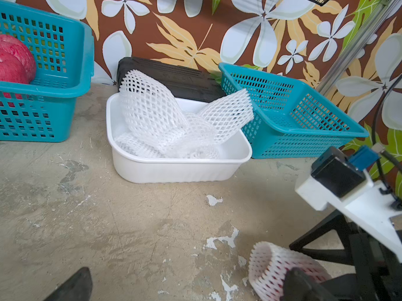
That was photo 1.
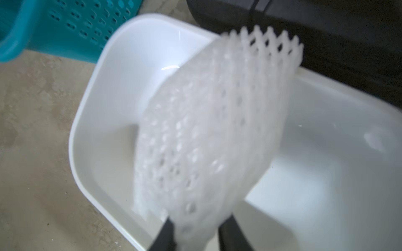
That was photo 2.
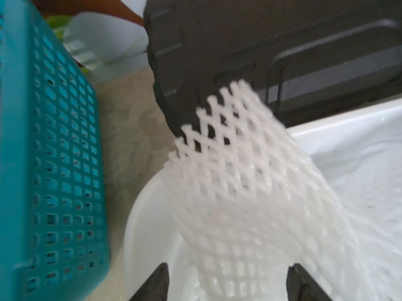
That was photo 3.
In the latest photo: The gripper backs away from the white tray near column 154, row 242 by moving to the right.
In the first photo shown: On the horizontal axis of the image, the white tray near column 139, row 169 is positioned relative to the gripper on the left.
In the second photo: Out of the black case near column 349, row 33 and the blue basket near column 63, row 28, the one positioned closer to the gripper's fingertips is the black case.
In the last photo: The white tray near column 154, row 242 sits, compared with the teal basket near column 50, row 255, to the right in the photo.
